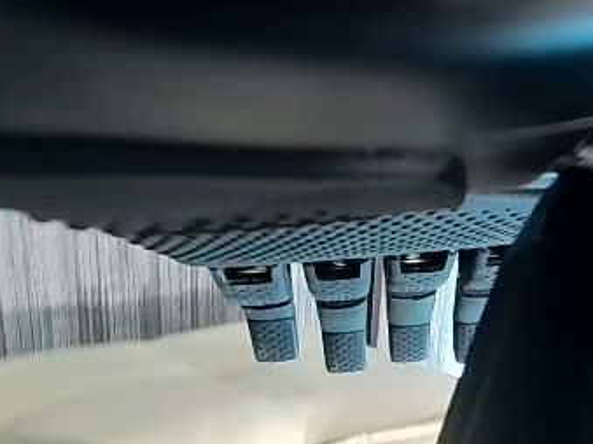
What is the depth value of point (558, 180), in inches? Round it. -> around 2 inches
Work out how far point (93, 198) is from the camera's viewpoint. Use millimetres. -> around 71 millimetres
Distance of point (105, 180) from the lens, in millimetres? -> around 67 millimetres
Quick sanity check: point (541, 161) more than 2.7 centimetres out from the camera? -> yes
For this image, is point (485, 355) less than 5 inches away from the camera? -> yes
